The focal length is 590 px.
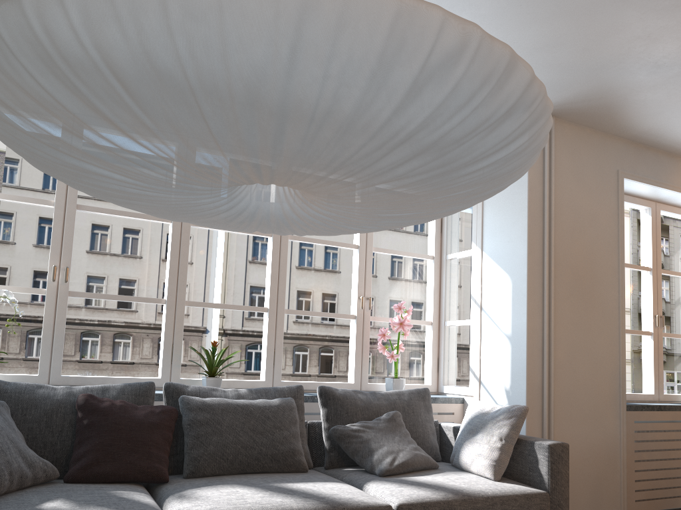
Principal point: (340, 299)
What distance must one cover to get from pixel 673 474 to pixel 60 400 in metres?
4.22

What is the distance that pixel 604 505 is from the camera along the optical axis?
4.05m

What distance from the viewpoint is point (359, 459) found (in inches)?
128

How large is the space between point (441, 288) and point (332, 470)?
6.36 feet

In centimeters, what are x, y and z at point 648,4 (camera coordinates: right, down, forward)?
(147, -141, 281)

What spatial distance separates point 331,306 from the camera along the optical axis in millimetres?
54052

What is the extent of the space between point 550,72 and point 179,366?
2.89m

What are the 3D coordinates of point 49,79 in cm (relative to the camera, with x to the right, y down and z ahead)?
(-54, -41, 109)

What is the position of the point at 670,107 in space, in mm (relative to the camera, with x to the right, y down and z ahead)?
(2171, -1262, 3874)

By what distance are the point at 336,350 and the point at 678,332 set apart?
2791 centimetres

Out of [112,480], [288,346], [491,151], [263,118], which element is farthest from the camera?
[288,346]

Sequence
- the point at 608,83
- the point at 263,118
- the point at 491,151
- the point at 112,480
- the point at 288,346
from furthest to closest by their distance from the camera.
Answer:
the point at 288,346
the point at 608,83
the point at 112,480
the point at 491,151
the point at 263,118

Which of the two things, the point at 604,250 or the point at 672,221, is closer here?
the point at 604,250

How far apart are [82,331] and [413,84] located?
2317 inches

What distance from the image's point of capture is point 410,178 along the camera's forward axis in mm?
1375

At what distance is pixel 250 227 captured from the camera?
1902 millimetres

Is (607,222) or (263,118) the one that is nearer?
(263,118)

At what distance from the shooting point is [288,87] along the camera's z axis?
1.04 metres

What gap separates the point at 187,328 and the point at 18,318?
49.3ft

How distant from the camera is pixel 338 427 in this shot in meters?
3.37

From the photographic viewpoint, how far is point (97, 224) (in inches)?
2194

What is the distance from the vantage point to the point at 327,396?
3.55 meters

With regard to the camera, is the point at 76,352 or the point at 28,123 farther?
the point at 76,352
